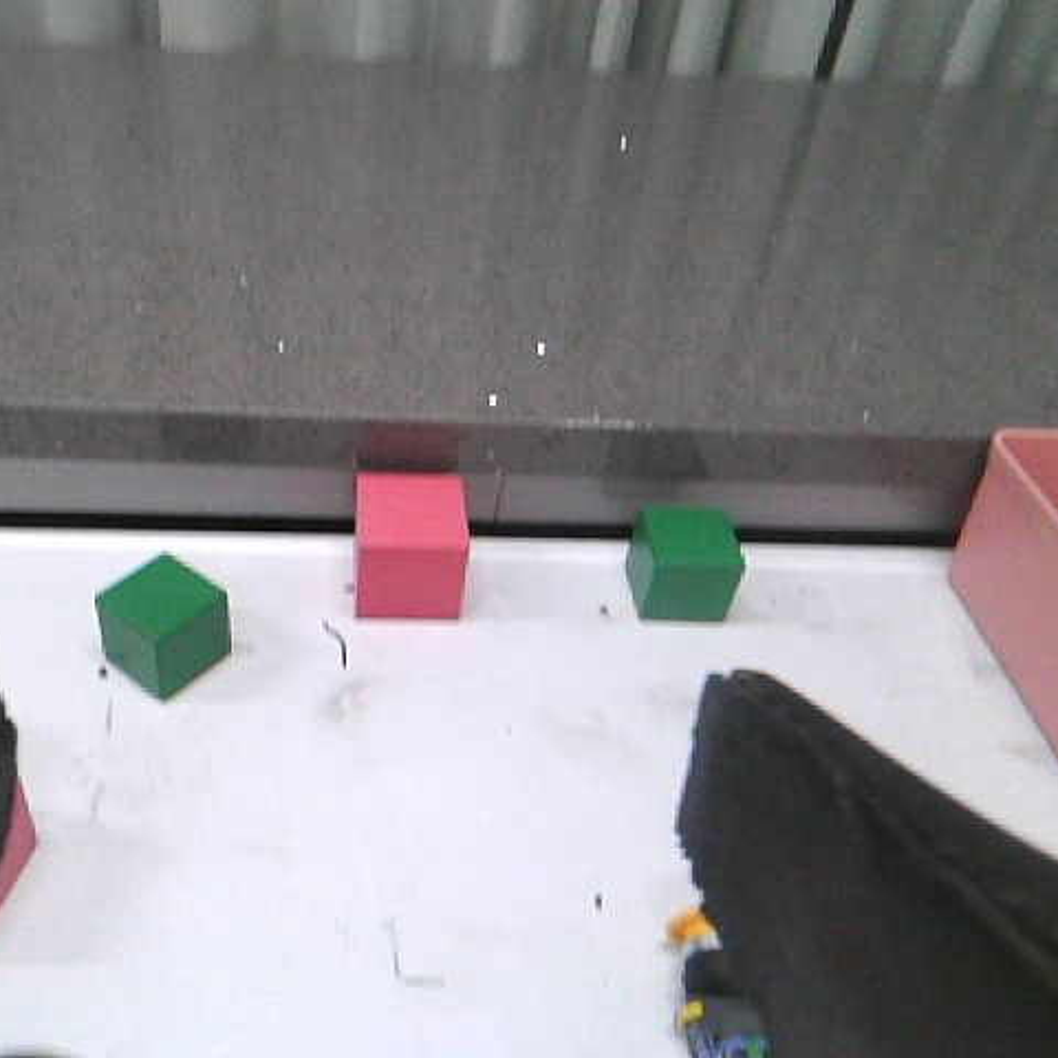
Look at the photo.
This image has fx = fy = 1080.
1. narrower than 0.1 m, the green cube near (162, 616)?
Yes.
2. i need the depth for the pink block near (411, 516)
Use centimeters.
Somewhere near 58.5 cm.
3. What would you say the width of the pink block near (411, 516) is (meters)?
About 0.058 m, judging by the image.
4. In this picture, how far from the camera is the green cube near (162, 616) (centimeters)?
53.6 cm, roughly.
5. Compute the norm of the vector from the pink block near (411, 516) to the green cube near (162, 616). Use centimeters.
That's roughly 14.3 cm.
